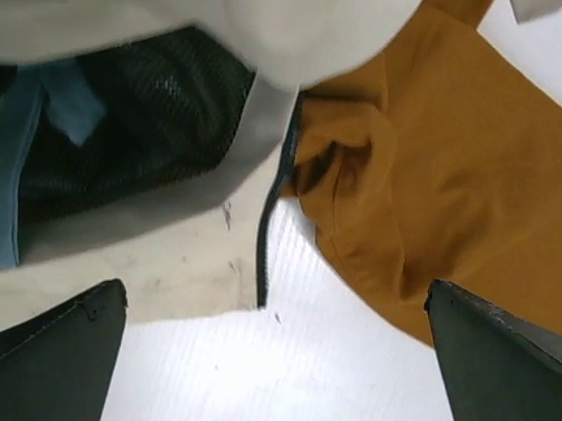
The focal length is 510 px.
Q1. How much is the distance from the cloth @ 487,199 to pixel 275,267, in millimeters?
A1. 146

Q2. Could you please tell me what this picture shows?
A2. It shows a close view from a gripper of a brown cloth and a cream fabric item with a dark edge and dark mesh-like lining, lying on a white surface.

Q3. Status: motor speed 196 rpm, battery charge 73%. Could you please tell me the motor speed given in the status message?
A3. The motor speed is 196 rpm.

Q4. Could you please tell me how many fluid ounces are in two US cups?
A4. 16 fluid ounces

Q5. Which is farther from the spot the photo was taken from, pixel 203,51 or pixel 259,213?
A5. pixel 259,213

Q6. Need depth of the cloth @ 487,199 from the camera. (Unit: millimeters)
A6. 335

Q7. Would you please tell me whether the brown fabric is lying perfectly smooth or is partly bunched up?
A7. Partly bunched up

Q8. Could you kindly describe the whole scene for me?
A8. Several fabric items rest on a pale surface, seen from close above. A cream piece with a dark edge and dark textured interior is on the left, and a brown piece is on the right. Dark gripper fingers come in from the lower corners, and a blurry pale shape covers part of the top.

